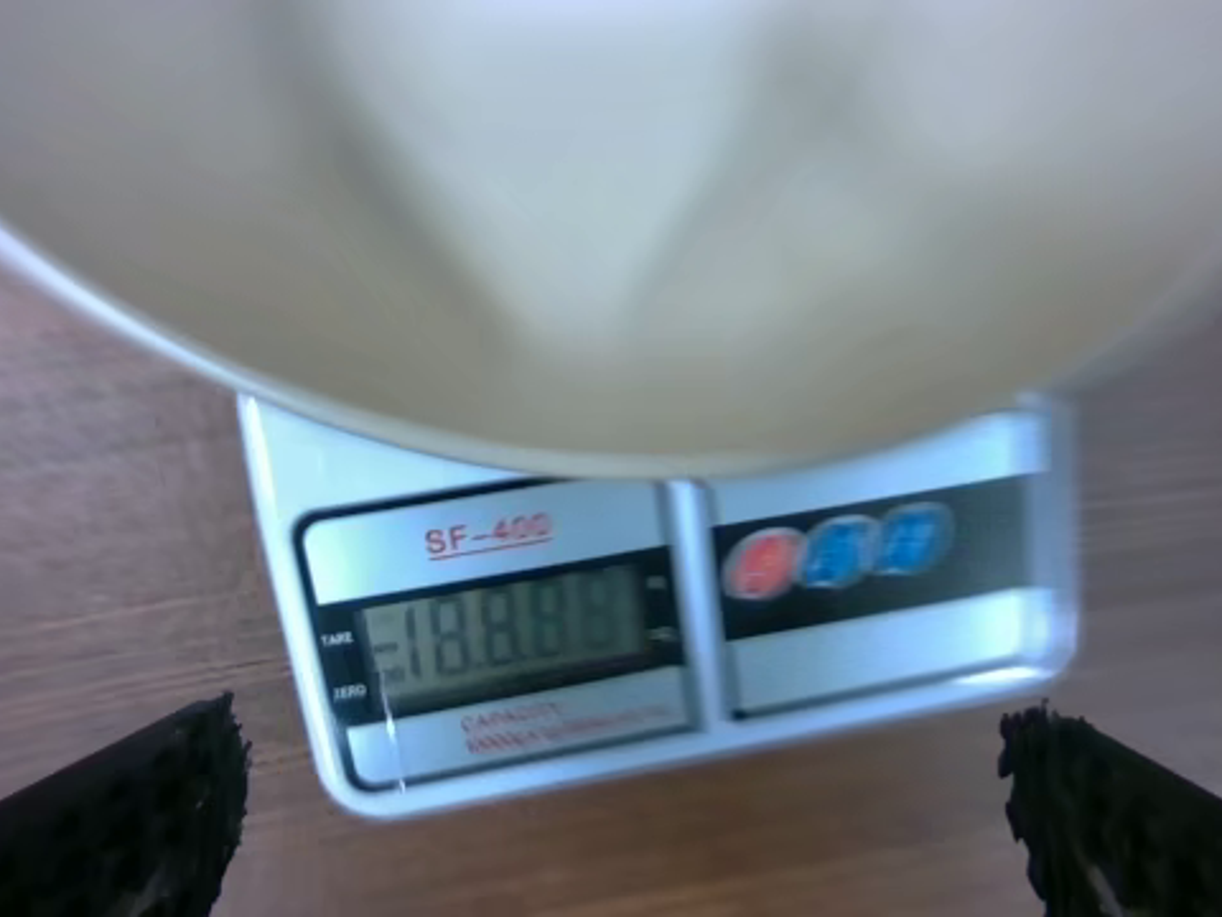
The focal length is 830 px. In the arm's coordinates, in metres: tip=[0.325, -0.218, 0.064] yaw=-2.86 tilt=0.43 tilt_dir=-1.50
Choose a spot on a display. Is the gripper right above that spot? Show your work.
Display: pixel (507, 635)
Where the gripper would land: (609, 630)
Offset right in the picture ≈ -0.019 m
Offset up in the picture ≈ 0.000 m
Picture right, in the arm's axes = (cos(yaw), sin(yaw)) = (cos(-2.86), sin(-2.86)) = (-0.961, -0.278)
Picture up, in the arm's axes = (-sin(yaw), cos(yaw)) = (0.278, -0.961)
Move = offset right × picture right + offset up × picture up = -0.019 × (-0.961, -0.278) + 0.000 × (0.278, -0.961) = (0.018, 0.005) m
Target = tip + move = (0.325, -0.218) + (0.018, 0.005) = (0.343, -0.213) m
Distance to move = √(0.018² + 0.005²) = 0.019 m
Lined up (within 0.02 m)? 0.019 < 0.02, so yes
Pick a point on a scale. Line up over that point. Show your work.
Scale: pixel (899, 635)
Where the gripper would land: (609, 630)
Offset right in the picture ≈ 0.058 m
Offset up in the picture ≈ -0.002 m
Picture right, in the arm's axes = (cos(yaw), sin(yaw)) = (cos(-2.86), sin(-2.86)) = (-0.961, -0.278)
Picture up, in the arm's axes = (-sin(yaw), cos(yaw)) = (0.278, -0.961)
Move = offset right × picture right + offset up × picture up = 0.058 × (-0.961, -0.278) + (-0.002) × (0.278, -0.961) = (-0.056, -0.014) m
Target = tip + move = (0.325, -0.218) + (-0.056, -0.014) = (0.269, -0.232) m
Distance to move = √((-0.056)² + (-0.014)²) = 0.058 m
Lined up before the move (within 0.02 m)? 0.058 ≥ 0.02, so no
